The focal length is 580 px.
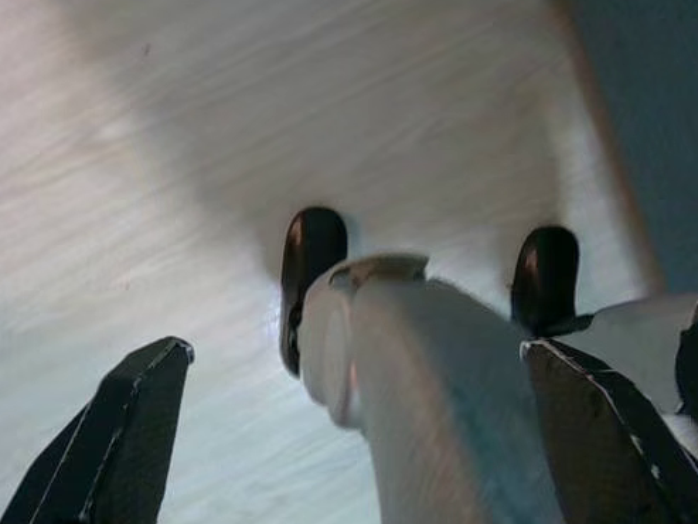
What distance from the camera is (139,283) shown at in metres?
0.600

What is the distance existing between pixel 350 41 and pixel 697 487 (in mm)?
586

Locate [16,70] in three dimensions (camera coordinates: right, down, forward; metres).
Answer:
(-0.334, -0.193, 0.561)

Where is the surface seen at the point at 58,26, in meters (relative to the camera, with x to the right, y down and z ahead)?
(-0.290, -0.236, 0.561)

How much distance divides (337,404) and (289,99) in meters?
0.388

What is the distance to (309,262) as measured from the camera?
1.879ft

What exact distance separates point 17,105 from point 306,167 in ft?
0.980

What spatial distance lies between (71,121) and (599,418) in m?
0.607

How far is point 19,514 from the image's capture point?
65 mm

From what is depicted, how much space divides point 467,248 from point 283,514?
1.189 ft

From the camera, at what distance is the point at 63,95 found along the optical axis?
0.571m

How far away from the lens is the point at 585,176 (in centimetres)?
64.1

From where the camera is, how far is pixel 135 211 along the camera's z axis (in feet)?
1.943

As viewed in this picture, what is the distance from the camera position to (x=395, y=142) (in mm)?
619

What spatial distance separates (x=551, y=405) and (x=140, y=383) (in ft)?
0.230

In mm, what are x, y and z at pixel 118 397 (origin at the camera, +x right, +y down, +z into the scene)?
(-33, 19, 82)

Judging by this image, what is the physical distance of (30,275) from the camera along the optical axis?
1.888 feet

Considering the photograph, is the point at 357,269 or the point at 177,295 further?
the point at 177,295

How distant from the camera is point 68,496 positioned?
6.7cm

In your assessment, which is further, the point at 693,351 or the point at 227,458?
the point at 227,458

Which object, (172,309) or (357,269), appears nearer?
(357,269)
